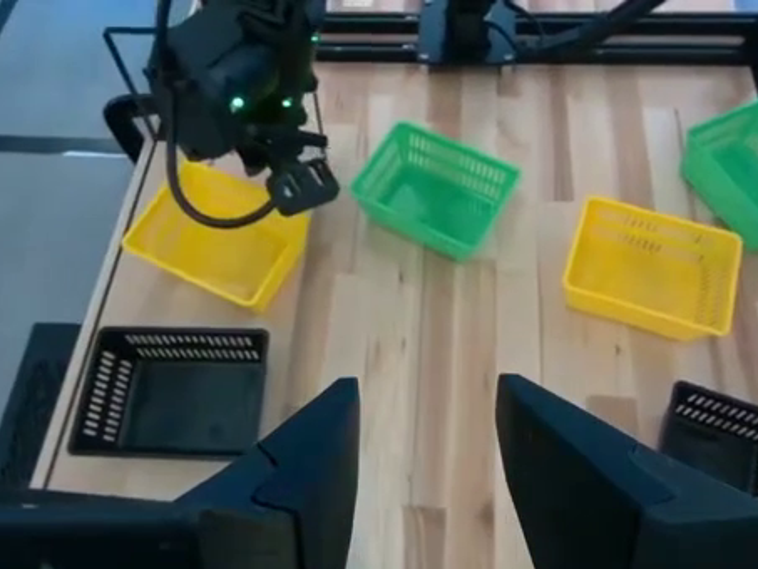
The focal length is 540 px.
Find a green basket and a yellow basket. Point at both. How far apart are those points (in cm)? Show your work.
Green basket: pixel (432, 189), depth ~ 63.9 cm
Yellow basket: pixel (651, 270), depth ~ 57.7 cm
Offset across the image ~ 24.9 cm
Depth offset = 63.9 - 57.7 = 6.2 cm
Straight-line distance = sqrt(offset across the image**2 + depth offset**2) = sqrt(24.9**2 + 6.2**2) = 25.7 cm
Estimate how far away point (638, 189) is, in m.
0.624
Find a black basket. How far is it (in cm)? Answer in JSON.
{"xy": [745, 444], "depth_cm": 49.5}
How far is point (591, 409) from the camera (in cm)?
52.3
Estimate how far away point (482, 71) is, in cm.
71.5
